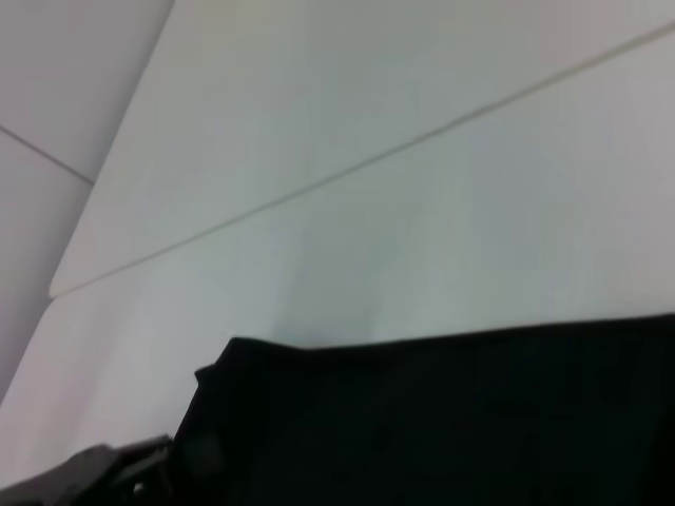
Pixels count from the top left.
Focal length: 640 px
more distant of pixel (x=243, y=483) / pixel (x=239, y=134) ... Pixel (x=239, y=134)
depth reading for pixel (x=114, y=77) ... 36.8 inches
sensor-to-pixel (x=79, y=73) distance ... 35.3 inches
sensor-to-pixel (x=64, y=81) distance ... 34.6 inches
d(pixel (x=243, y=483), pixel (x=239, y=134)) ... 13.5 inches
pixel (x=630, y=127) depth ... 11.0 inches
